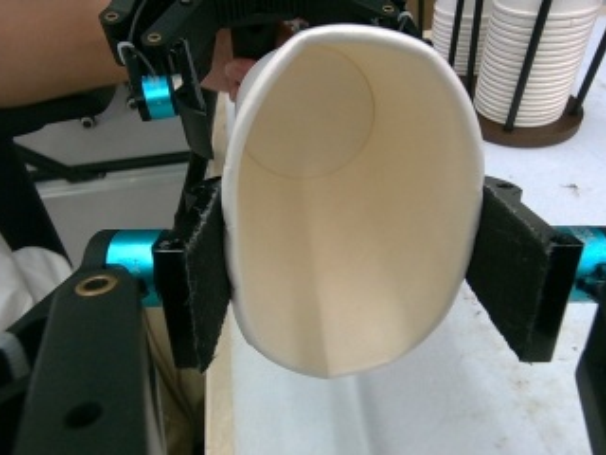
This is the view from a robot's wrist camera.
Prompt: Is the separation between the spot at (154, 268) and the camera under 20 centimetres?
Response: Yep

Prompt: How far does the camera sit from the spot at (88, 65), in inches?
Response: 12.3

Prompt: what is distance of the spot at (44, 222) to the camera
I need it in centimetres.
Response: 45.1

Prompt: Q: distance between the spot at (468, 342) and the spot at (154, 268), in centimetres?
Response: 19.5

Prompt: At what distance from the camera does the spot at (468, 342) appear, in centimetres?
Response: 22.1

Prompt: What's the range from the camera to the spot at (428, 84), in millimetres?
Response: 92

